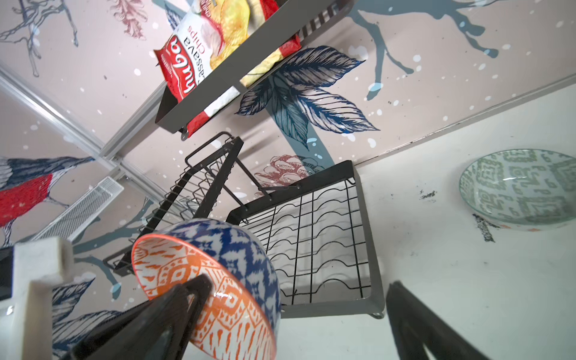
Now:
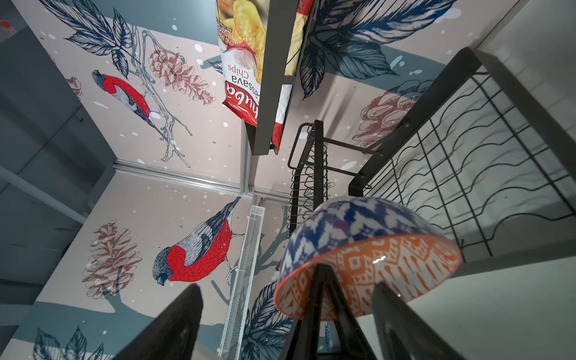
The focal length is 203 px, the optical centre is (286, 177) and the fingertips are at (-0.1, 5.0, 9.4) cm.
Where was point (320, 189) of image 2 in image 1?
[211, 201]
